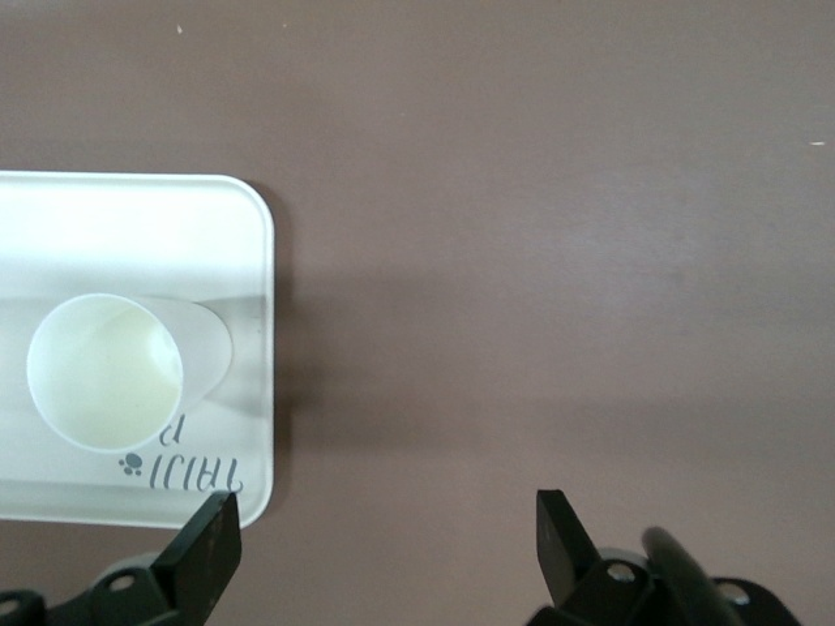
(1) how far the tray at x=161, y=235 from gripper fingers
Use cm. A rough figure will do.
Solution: Measured from the fingertips, the tray is 24 cm away.
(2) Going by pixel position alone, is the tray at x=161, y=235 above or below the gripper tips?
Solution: The tray at x=161, y=235 appears above the gripper tips in the frame.
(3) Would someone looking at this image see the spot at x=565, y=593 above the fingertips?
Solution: No.
